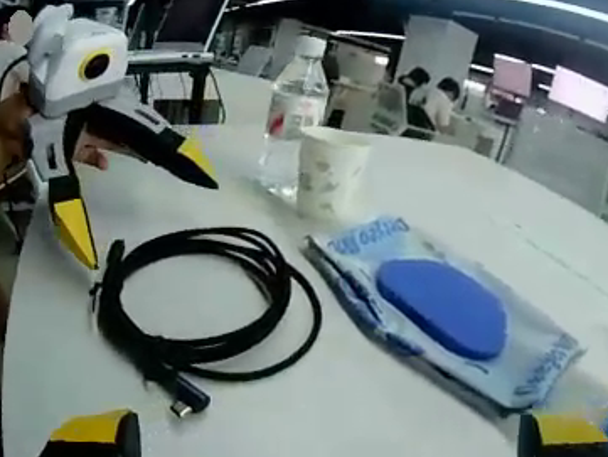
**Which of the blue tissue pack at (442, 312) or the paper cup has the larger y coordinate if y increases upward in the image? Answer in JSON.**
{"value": "the paper cup"}

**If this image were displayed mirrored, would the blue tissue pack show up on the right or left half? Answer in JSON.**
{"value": "left"}

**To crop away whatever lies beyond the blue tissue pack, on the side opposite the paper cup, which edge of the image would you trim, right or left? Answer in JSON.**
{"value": "right"}

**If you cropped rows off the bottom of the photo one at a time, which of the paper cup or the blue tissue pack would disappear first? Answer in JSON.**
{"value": "the blue tissue pack"}

